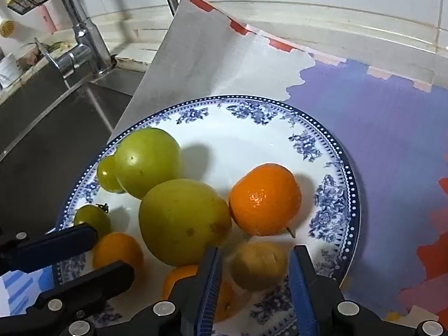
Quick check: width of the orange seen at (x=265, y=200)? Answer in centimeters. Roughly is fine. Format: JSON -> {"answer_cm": 4}
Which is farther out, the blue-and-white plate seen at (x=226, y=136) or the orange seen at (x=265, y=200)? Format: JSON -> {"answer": "blue-and-white plate"}
